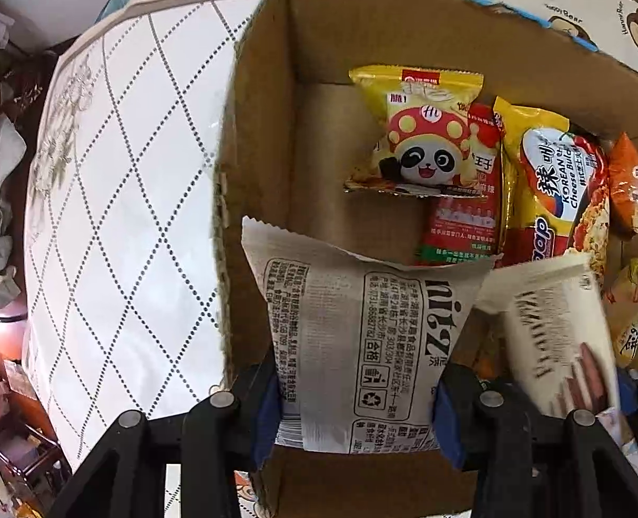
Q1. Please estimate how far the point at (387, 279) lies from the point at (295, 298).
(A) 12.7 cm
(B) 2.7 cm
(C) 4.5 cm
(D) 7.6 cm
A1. B

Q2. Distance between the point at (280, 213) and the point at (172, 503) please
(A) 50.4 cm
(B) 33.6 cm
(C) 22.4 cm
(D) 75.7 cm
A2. B

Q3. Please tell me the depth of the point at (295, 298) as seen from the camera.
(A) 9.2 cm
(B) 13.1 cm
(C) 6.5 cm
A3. A

